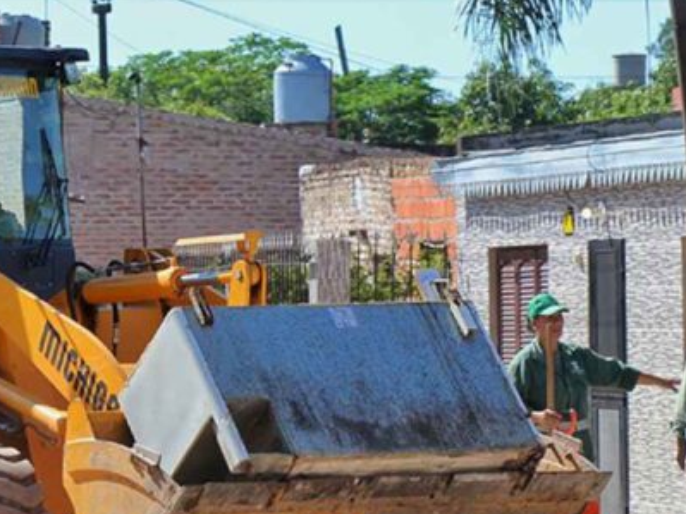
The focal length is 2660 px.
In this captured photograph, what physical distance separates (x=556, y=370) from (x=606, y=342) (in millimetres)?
6326

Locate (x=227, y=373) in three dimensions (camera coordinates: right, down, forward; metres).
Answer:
(-0.50, 0.50, 11.44)

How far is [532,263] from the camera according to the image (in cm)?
2365

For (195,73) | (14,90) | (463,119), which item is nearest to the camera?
(14,90)

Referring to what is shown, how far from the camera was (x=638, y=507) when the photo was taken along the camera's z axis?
21.9 metres

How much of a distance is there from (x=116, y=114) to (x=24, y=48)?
2281 centimetres

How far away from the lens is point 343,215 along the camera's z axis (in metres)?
28.7

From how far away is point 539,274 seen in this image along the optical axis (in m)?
23.5

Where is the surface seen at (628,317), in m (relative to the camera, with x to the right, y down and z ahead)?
(2.38, 0.50, 22.21)

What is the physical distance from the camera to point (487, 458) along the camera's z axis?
1172cm

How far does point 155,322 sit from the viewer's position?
1343cm

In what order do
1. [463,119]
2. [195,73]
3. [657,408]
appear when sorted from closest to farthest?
[657,408], [463,119], [195,73]

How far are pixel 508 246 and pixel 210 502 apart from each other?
12.9m

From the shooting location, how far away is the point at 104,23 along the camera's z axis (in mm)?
67770

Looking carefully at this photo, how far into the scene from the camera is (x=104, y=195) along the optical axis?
119 feet

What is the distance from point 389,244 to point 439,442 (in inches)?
582

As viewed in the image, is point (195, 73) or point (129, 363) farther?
point (195, 73)

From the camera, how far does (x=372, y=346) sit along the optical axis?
11.9m

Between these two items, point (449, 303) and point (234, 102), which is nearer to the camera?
point (449, 303)

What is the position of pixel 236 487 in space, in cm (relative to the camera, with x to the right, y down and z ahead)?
(-45, 97, 1120)

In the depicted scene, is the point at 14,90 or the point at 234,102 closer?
the point at 14,90

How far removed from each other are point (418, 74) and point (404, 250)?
43.6 m

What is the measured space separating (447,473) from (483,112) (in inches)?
1759
